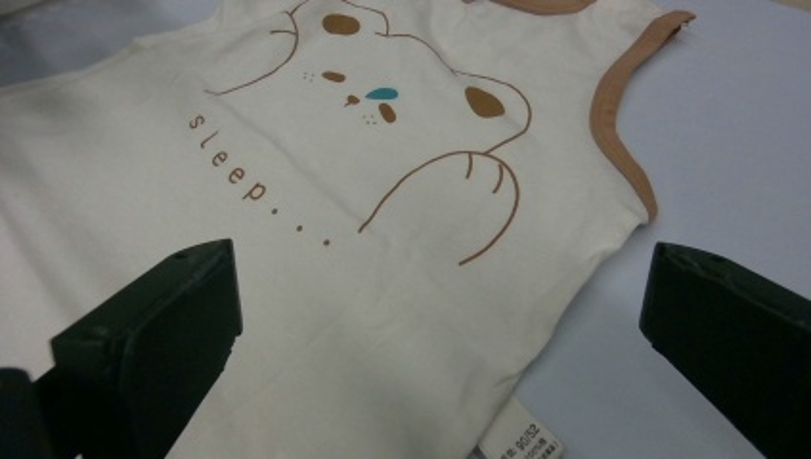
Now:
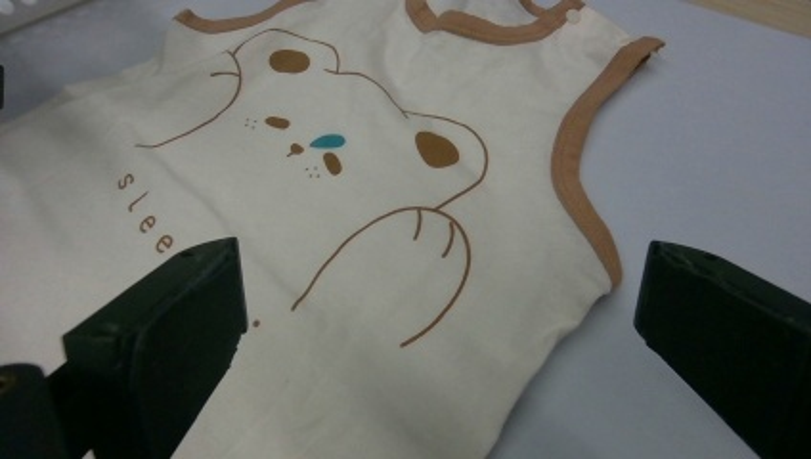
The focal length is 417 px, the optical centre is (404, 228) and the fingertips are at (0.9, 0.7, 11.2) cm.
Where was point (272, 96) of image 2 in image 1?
[327, 54]
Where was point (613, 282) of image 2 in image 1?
[650, 214]
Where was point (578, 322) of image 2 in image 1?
[620, 245]
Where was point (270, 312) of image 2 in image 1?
[339, 233]
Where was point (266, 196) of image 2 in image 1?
[328, 138]
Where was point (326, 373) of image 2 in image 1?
[392, 284]
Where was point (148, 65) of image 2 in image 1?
[210, 22]
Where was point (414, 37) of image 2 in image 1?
[458, 6]
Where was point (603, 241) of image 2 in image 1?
[641, 181]
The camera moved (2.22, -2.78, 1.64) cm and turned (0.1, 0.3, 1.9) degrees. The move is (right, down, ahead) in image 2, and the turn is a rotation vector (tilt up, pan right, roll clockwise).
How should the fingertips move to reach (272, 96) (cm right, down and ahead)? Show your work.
Match in image 1: (327, 54)
Lens distortion: small
Without the rotation = (327, 54) rotated by (-0.1, -0.3, -1.9) degrees = (319, 57)
Shift in x = 319 − 272 = 47 px
Pixels from centre = 319 − 404 = -85 px
Depth = (focal length × move right − pixels from centre × move ahead) / shift = (417 × 2.22 − (-85) × 1.64) / 47 = (925.74 − (-139.4)) / 47 = 1065.14 / 47 = 22.7 cm
Right of the camera = (x − centre x) × depth / focal length = (272 − 404) × 22.7 / 417 = -7.2 cm
Down from the camera = (y − centre y) × depth / focal length = (96 − 228) × 22.7 / 417 = -7.2 cm
From the fingertips = (right, down, depth) − fingertips = (-7.2, -7.2, 22.7) − (0.9, 0.7, 11.2) = (-8.1, -7.9, 11.5) cm
Would the fingertips close on that exact spot? no
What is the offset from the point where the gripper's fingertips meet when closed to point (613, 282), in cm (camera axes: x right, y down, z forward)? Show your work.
Match in image 1: (650, 214)
Lens distortion: small
Without the rotation = (650, 214) rotated by (-0.1, -0.3, -1.9) degrees = (646, 207)
Shift in y = 207 − 282 = -75 px
Pixels from centre = 207 − 228 = -21 px
Depth = (focal length × move down − pixels from centre × move ahead) / shift = (417 × (-2.78) − (-21) × 1.64) / (-75) = (-1159.26 − (-34.44)) / (-75) = -1124.82 / (-75) = 15.0 cm
Right of the camera = (x − centre x) × depth / focal length = (613 − 404) × 15.0 / 417 = 7.5 cm
Down from the camera = (y − centre y) × depth / focal length = (282 − 228) × 15.0 / 417 = 1.9 cm
From the fingertips = (right, down, depth) − fingertips = (7.5, 1.9, 15.0) − (0.9, 0.7, 11.2) = (6.6, 1.2, 3.8) cm
Would the fingertips close on that exact spot? no
